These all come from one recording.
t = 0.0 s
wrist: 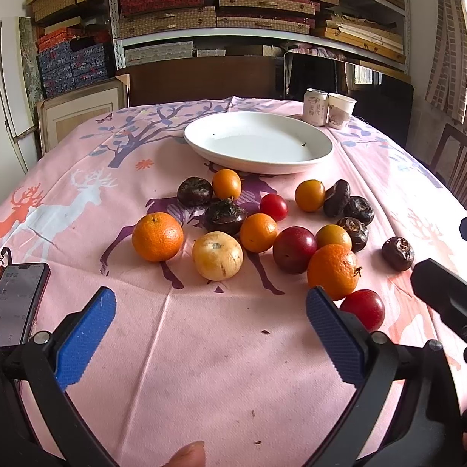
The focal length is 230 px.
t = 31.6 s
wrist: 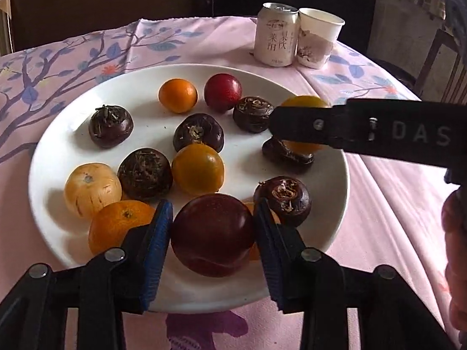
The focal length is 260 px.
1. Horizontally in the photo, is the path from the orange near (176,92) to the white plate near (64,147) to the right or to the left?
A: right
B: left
B: left
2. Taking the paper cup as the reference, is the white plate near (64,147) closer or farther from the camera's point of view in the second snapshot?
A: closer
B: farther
A: closer
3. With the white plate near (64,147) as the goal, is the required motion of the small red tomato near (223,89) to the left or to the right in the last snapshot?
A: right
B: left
B: left
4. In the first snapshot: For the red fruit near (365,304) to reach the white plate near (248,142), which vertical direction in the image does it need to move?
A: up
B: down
A: up
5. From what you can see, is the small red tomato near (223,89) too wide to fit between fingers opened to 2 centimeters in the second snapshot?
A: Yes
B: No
A: Yes
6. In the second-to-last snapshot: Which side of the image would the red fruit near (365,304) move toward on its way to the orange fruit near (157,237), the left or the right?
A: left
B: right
A: left
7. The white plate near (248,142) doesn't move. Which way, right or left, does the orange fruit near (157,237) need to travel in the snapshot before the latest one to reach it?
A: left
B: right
B: right
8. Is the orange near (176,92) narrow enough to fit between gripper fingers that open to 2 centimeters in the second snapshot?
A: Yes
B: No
B: No
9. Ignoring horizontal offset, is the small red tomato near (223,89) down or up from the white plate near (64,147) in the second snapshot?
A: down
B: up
B: up
